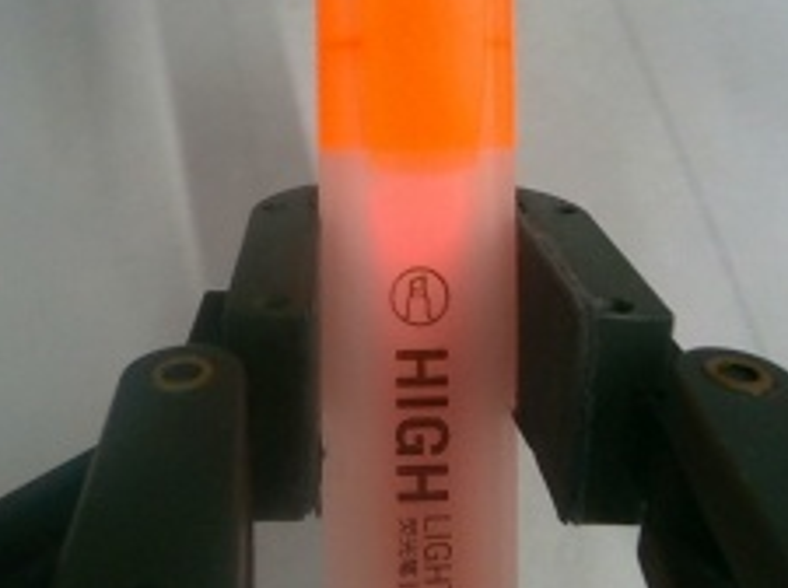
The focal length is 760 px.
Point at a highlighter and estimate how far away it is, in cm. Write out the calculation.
Pixel: (415, 299)
Endpoints: (322, 223), (511, 221)
Size in the image = √((511 − 322)² + (223 − 221)²) = 189 px
True size ≈ 2.0 cm
Depth = focal length × true size ÷ size in the image = 760 × 2.0 ÷ 189 = 8.0 cm
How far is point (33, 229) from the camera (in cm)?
14.5
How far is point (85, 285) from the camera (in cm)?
14.2
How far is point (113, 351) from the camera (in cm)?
13.8
